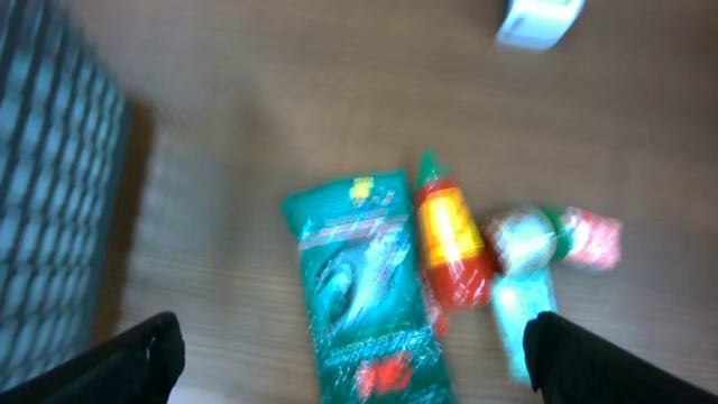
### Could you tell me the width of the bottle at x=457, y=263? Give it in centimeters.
It measures about 5.9 centimeters.

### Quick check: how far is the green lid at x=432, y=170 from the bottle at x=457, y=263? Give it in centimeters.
Around 11.1 centimeters.

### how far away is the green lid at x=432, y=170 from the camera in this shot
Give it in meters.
0.422 meters, roughly.

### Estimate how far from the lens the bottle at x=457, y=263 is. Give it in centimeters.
37.9 centimeters or so.

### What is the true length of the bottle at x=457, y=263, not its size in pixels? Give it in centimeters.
close to 16.1 centimeters

